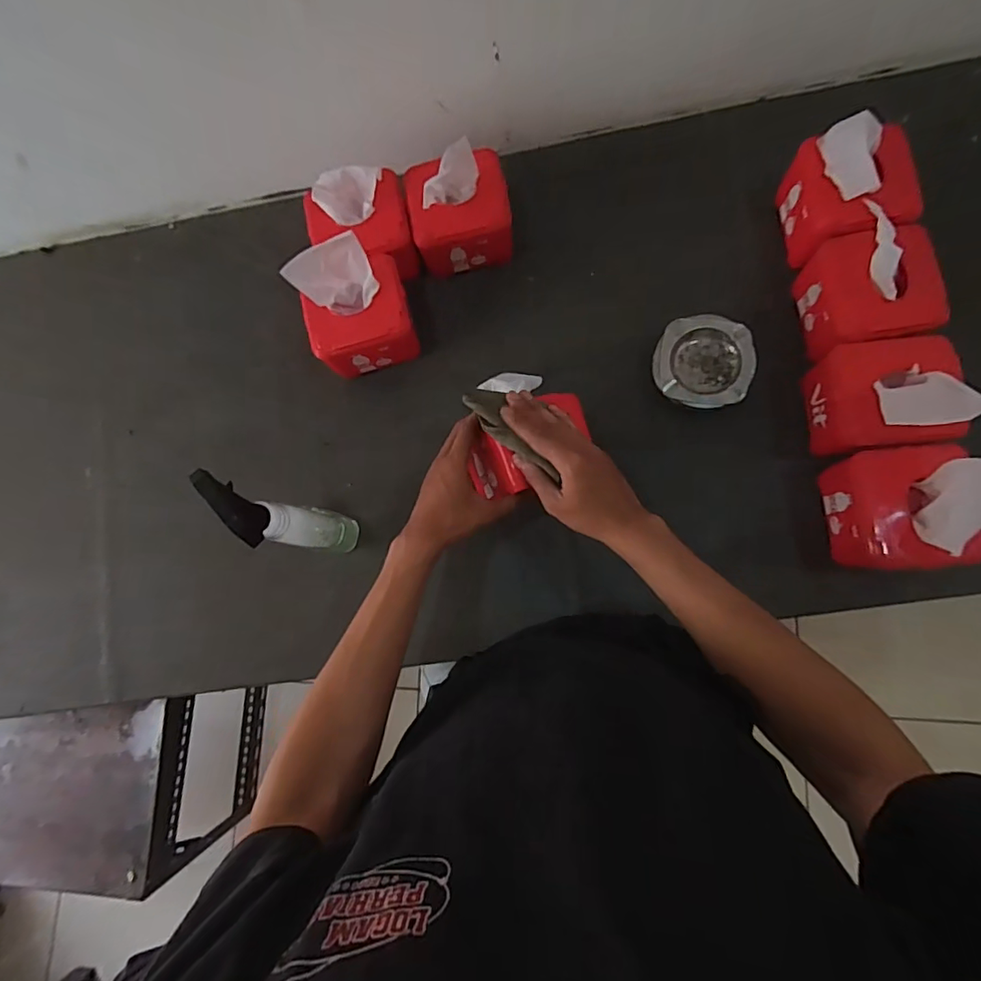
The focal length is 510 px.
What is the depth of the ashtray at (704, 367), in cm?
65.7
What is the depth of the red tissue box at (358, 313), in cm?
66.4
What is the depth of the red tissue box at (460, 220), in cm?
67.0
